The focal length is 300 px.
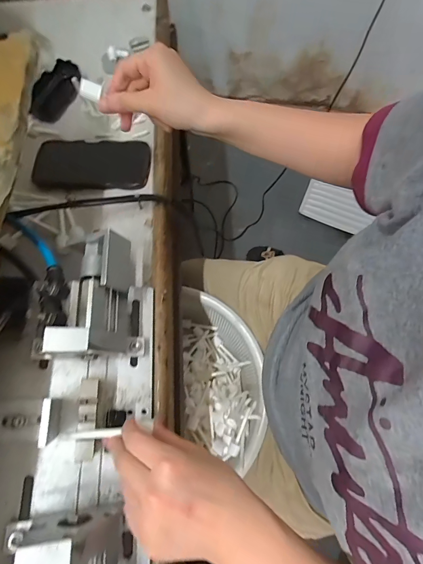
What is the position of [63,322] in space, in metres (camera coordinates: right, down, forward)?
(-0.133, 0.036, 0.274)

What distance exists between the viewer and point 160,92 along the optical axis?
12.33 inches

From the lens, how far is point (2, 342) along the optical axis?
12.03 inches

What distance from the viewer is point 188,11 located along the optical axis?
3.653 feet

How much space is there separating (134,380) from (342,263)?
0.244m

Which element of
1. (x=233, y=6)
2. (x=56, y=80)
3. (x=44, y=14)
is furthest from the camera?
(x=233, y=6)

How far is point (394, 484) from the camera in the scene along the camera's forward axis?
0.176 metres

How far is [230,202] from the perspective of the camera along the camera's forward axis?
1.281m

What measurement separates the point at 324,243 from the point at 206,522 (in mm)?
1225

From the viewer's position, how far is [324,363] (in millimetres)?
238

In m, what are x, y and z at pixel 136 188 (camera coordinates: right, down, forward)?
(-0.110, -0.136, 0.442)

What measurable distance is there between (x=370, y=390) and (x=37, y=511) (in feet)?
0.992

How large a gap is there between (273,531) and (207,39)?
1.503m

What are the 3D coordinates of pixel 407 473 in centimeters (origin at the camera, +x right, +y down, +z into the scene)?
(11.1, 10.9, 17.3)

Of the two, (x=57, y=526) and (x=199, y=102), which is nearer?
(x=57, y=526)

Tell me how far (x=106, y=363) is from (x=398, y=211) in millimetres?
304

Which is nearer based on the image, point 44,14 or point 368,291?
point 368,291

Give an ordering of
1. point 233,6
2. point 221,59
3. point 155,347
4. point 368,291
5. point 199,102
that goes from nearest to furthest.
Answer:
point 368,291 < point 199,102 < point 155,347 < point 233,6 < point 221,59

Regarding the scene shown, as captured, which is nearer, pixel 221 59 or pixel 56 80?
pixel 56 80

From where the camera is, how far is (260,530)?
21.9 cm

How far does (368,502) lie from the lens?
185mm

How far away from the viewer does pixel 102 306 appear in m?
0.296

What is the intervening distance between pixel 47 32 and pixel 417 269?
0.803 meters
